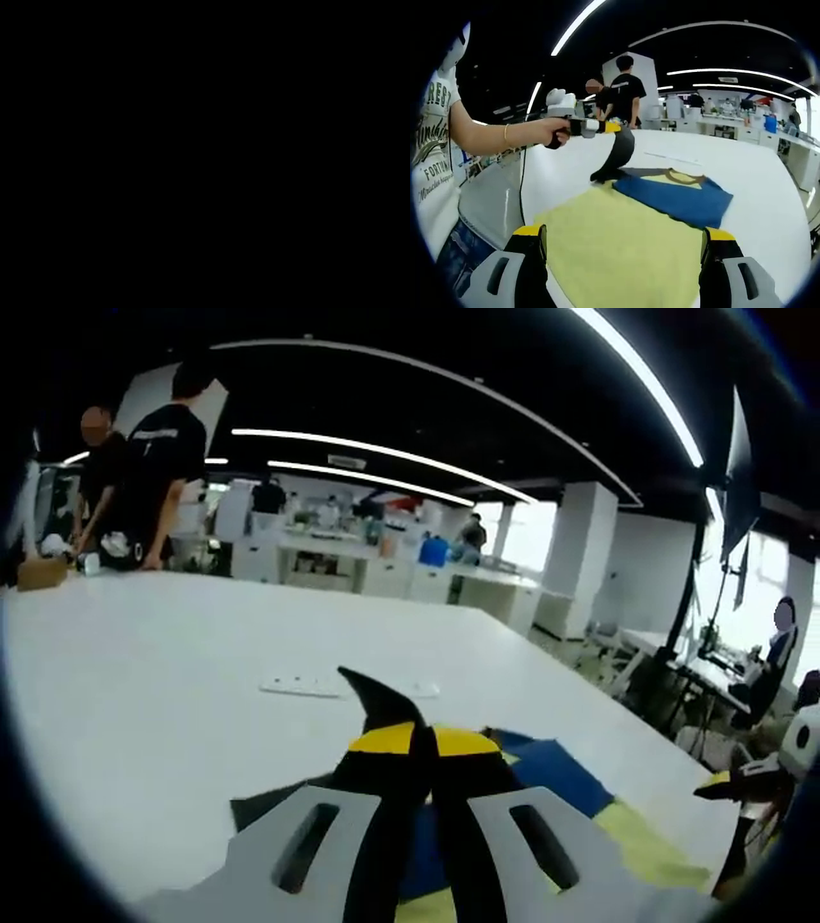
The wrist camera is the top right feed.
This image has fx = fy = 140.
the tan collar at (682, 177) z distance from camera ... 39.4 centimetres.
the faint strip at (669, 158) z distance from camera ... 56.5 centimetres.
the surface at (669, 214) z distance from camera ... 26.1 centimetres.
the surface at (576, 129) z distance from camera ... 29.5 centimetres.
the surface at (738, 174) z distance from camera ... 34.7 centimetres.
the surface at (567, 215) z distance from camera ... 29.7 centimetres.
